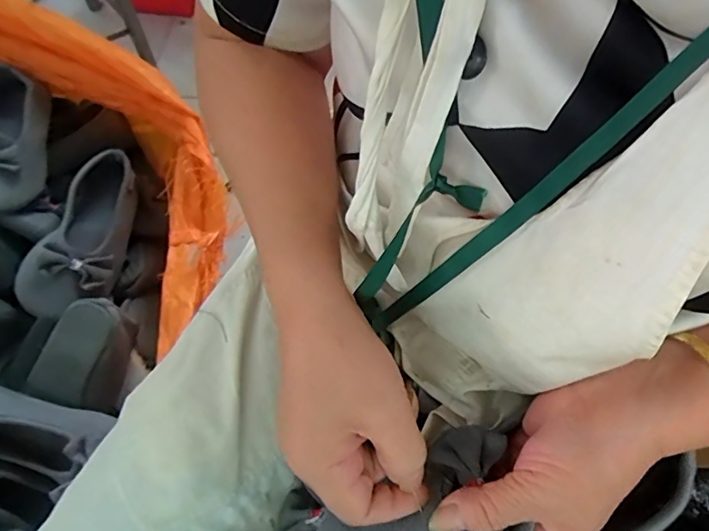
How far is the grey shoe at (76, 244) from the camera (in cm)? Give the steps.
Edges: (127, 155), (29, 313)
True span across the view ~ 22.9 cm
Span in the image = sqrt((127 - 29)**2 + (313 - 155)**2) = 186 px
Focal length ~ 490 px
Depth = focal length * true span / span in the image = 490 * 22.9 / 186 = 60.3 cm
